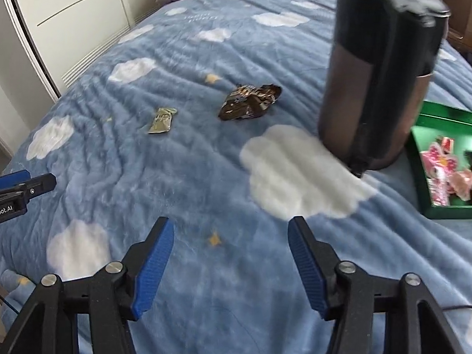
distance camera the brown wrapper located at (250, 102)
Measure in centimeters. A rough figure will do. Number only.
34

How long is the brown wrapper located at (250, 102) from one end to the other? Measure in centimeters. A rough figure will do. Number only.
8

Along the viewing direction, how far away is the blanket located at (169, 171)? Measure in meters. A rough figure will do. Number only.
0.33

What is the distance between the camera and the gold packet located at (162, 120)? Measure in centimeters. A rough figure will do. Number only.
38

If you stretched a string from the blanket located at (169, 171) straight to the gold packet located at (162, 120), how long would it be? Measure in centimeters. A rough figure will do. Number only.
10

